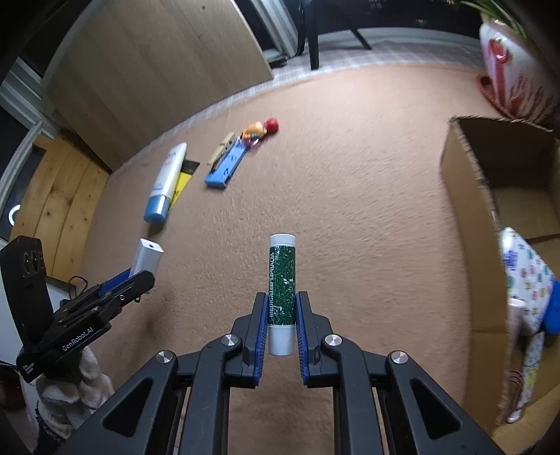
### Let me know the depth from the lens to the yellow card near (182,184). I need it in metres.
Looks like 0.296m.

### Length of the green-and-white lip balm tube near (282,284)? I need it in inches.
Maybe 2.7in.

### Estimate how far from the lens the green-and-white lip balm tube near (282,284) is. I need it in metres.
I'd say 0.113m.

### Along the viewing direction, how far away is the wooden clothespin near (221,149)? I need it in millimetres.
Estimated at 260mm.

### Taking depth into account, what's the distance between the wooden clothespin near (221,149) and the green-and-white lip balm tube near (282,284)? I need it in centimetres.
22.2cm

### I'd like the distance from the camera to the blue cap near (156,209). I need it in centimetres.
Roughly 26.1cm.

